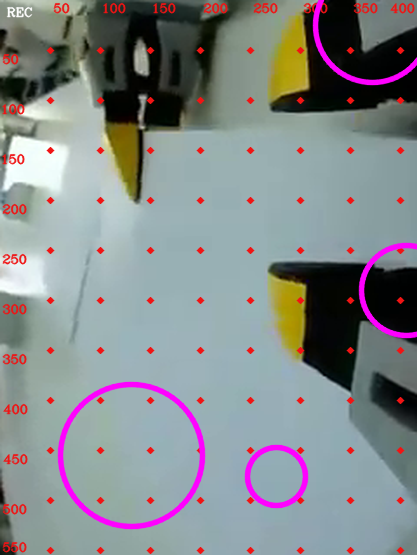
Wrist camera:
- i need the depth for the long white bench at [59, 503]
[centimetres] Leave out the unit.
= 41.8
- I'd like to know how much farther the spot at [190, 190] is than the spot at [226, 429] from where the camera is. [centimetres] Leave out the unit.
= 2.7
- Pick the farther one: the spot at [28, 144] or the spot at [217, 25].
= spot at [28, 144]
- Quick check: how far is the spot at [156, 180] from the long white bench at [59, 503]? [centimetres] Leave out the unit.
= 46.8
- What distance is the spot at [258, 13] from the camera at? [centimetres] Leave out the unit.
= 18.1
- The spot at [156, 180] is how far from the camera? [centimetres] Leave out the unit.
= 20.0
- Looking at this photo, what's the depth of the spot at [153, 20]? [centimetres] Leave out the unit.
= 19.5
